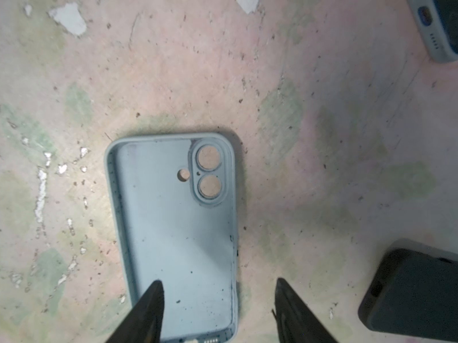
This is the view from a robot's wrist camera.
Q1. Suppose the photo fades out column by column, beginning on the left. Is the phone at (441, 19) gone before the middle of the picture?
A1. no

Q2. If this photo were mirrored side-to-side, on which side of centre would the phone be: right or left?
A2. left

